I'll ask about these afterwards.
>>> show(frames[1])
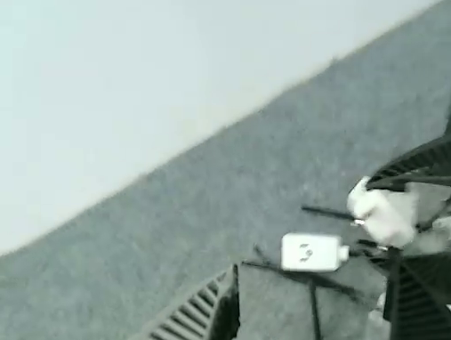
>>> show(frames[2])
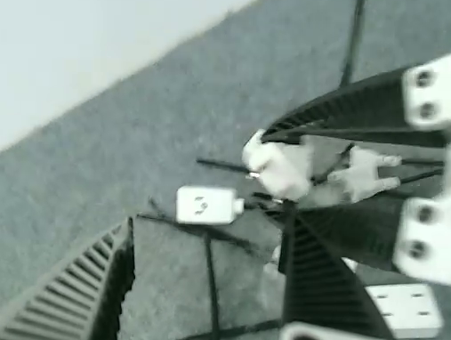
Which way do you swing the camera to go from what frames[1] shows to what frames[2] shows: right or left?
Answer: right
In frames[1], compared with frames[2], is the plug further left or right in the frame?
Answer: right
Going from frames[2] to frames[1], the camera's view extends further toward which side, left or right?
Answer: left
